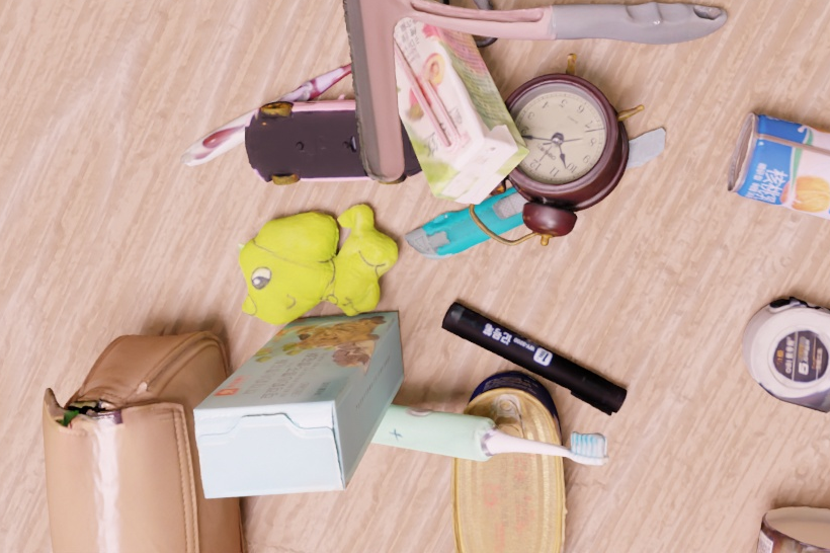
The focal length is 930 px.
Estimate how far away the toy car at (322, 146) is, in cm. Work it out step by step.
Endpoints: (244, 145), (407, 135)
True size ~ 10.6 cm
Size in the image = sqrt((407 - 244)**2 + (145 - 135)**2) = 163 px
Distance from the camera = focal length * true size / size in the image = 930 * 10.6 / 163 = 60.5 cm
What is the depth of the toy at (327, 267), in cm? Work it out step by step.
Endpoints: (238, 259), (397, 259)
True size ~ 10.5 cm
Size in the image = 397 - 238 = 159 px
Distance from the camera = focal length * true size / size in the image = 930 * 10.5 / 159 = 61.4 cm
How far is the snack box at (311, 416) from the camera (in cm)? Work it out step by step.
Endpoints: (195, 408), (389, 406)
True size ~ 11.5 cm
Size in the image = sqrt((389 - 195)**2 + (408 - 406)**2) = 194 px
Distance from the camera = focal length * true size / size in the image = 930 * 11.5 / 194 = 55.1 cm
